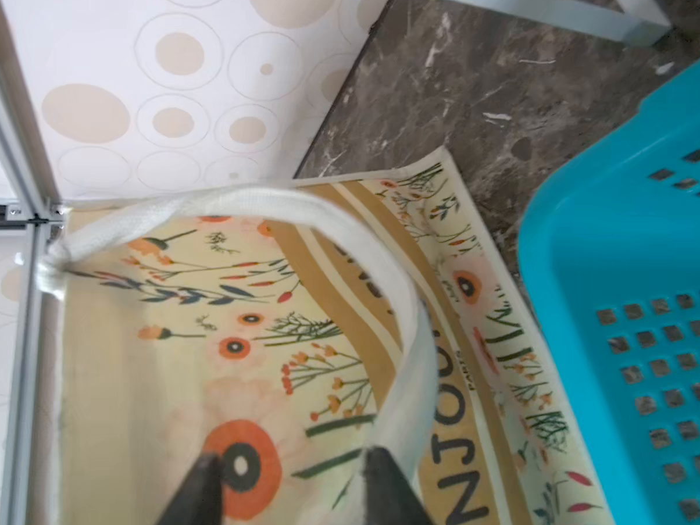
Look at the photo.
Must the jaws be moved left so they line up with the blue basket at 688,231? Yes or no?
no
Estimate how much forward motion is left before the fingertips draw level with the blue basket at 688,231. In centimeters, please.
9.0
